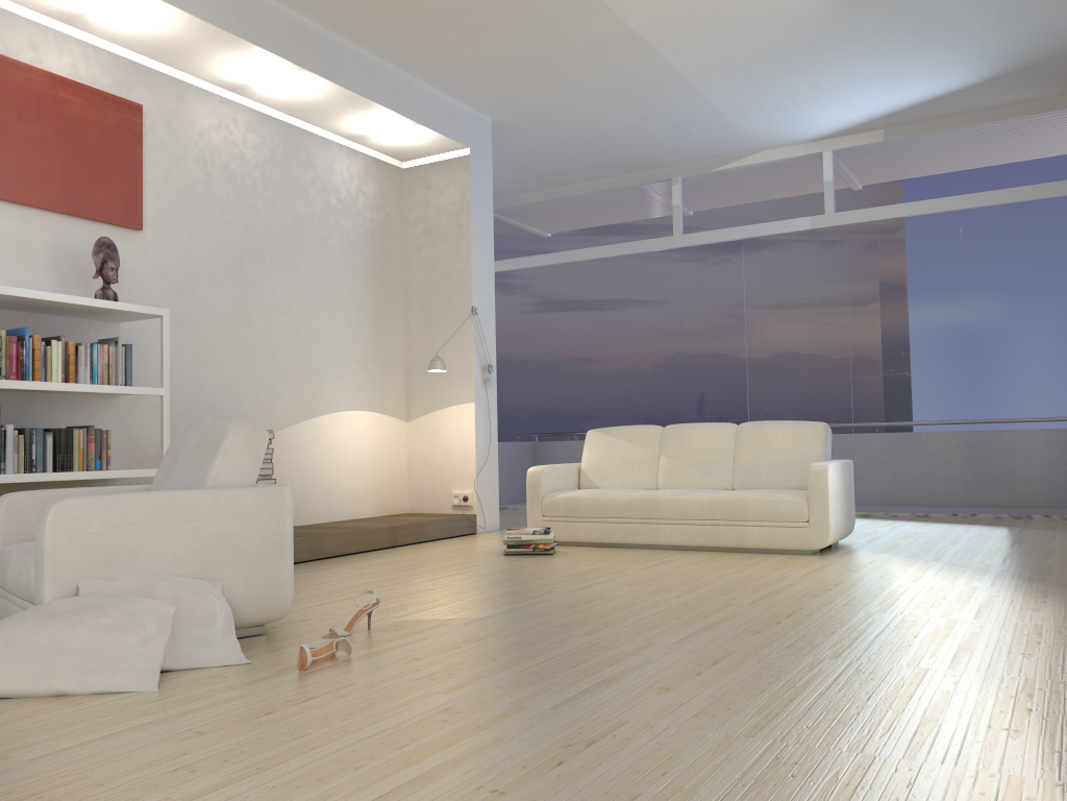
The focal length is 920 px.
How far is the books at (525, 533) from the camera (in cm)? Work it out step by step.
Edge pixels: (505, 534), (552, 533)
Physical size ~ 31.7 cm
Size in the image = sqrt((552 - 505)**2 + (534 - 533)**2) = 47 px
Distance from the camera = focal length * physical size / size in the image = 920 * 31.7 / 47 = 620.5 cm
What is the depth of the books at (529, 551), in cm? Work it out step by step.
Edge pixels: (503, 551), (555, 550)
Physical size ~ 34.3 cm
Size in the image = sqrt((555 - 503)**2 + (551 - 550)**2) = 52 px
Distance from the camera = focal length * physical size / size in the image = 920 * 34.3 / 52 = 606.8 cm
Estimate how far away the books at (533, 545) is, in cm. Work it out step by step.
Edge pixels: (505, 547), (556, 543)
Physical size ~ 34.2 cm
Size in the image = sqrt((556 - 505)**2 + (547 - 543)**2) = 51 px
Distance from the camera = focal length * physical size / size in the image = 920 * 34.2 / 51 = 616.9 cm
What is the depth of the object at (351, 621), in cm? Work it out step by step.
Edge pixels: (372, 590), (331, 637)
Physical size ~ 24.3 cm
Size in the image = sqrt((372 - 331)**2 + (637 - 590)**2) = 62 px
Distance from the camera = focal length * physical size / size in the image = 920 * 24.3 / 62 = 360.6 cm
